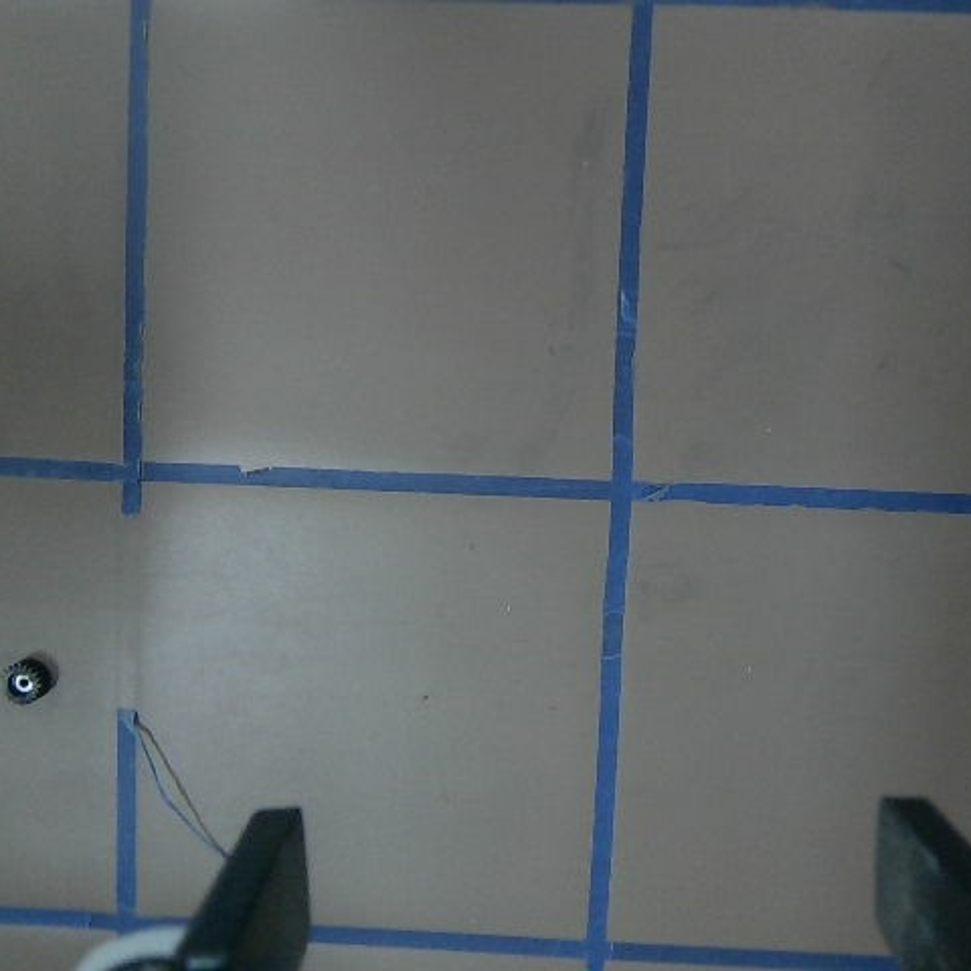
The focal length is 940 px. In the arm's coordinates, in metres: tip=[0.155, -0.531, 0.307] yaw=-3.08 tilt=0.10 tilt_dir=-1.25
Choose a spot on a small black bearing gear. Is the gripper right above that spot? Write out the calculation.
Small black bearing gear: at (29, 678)
Where the gripper would land: (559, 593)
Error right in the image ~ -0.268 m
Error up in the image ~ -0.038 m
Image right, in the arm's axes = (cos(yaw), sin(yaw)) = (cos(-3.08), sin(-3.08)) = (-0.998, -0.062)
Image up, in the arm's axes = (-sin(yaw), cos(yaw)) = (0.062, -0.998)
Move = error right * image right + error up * image up = -0.268 * (-0.998, -0.062) + (-0.038) * (0.062, -0.998) = (0.265, 0.055) m
Goal = tip + move = (0.155, -0.531) + (0.265, 0.055) = (0.420, -0.476) m
Distance to move = sqrt(0.265**2 + 0.055**2) = 0.271 m
Lined up (within 0.02 m)? 0.271 >= 0.02, so no
